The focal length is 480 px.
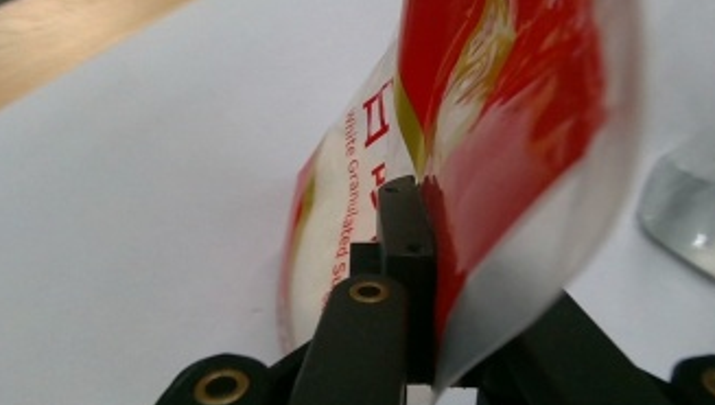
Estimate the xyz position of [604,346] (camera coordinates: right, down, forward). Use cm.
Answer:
(3.3, 1.9, 6.1)

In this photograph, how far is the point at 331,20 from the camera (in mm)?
306

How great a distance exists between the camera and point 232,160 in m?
0.250

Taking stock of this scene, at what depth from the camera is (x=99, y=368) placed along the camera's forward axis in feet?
0.645

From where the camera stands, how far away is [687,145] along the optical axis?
31.0cm

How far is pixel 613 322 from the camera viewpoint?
0.245 metres

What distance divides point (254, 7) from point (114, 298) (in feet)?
0.630

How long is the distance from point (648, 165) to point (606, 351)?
0.939 ft

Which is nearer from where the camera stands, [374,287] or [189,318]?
[374,287]

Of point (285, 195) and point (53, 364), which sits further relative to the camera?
point (285, 195)

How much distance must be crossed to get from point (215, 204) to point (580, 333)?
201 mm

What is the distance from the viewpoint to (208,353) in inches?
8.10

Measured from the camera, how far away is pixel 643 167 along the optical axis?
0.296 metres

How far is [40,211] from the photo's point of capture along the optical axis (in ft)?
0.729

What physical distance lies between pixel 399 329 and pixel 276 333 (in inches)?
6.22

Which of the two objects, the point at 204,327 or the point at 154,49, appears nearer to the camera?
the point at 204,327

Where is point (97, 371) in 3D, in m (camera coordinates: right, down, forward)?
(-0.107, 0.069, 0.196)

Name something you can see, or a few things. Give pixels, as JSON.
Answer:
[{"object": "pouch", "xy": [488, 145]}]
